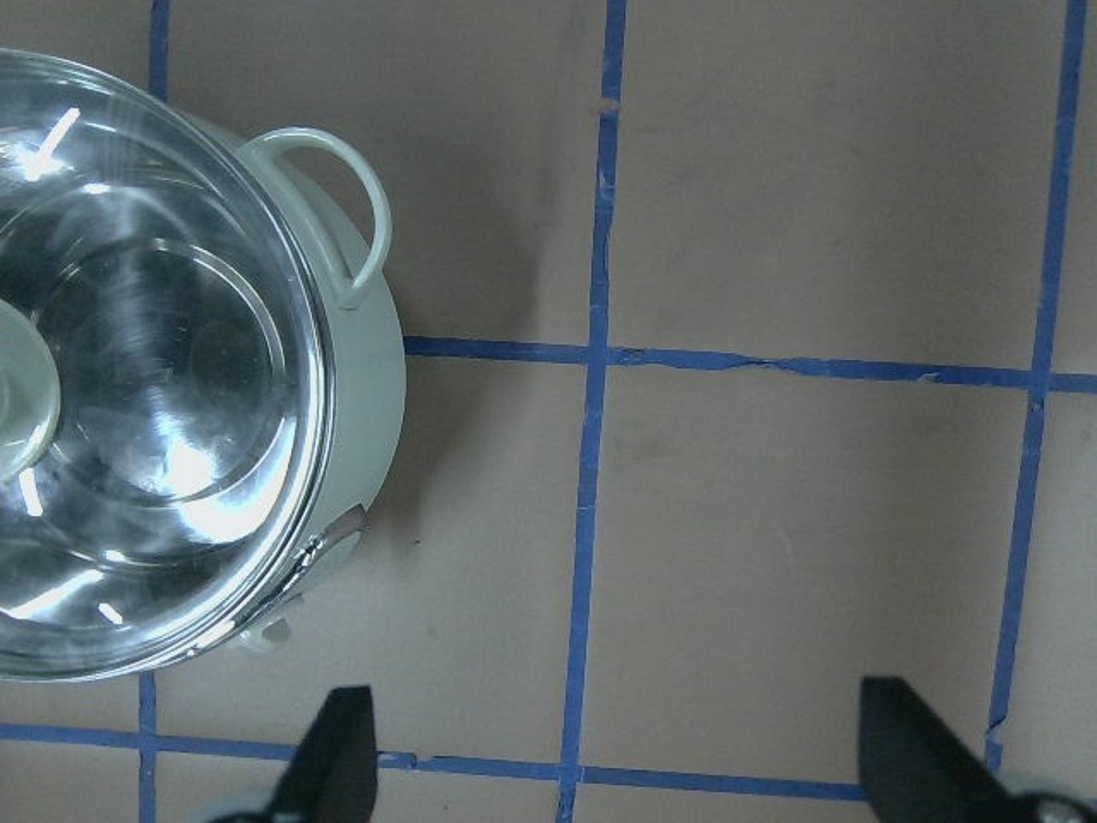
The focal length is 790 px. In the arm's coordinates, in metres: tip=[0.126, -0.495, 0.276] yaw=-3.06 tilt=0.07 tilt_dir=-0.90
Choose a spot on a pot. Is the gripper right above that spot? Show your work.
Pot: pixel (203, 343)
Where the gripper would land: (596, 500)
Offset right in the picture ~ -0.195 m
Offset up in the picture ~ 0.088 m
Picture right, in the arm's axes = (cos(yaw), sin(yaw)) = (cos(-3.06), sin(-3.06)) = (-0.997, -0.082)
Picture up, in the arm's axes = (-sin(yaw), cos(yaw)) = (0.082, -0.997)
Move = offset right * picture right + offset up * picture up = -0.195 * (-0.997, -0.082) + 0.088 * (0.082, -0.997) = (0.202, -0.072) m
Target = tip + move = (0.126, -0.495) + (0.202, -0.072) = (0.328, -0.567) m
Distance to move = sqrt(0.202**2 + (-0.072)**2) = 0.214 m
Lined up (within 0.02 m)? 0.214 >= 0.02, so no
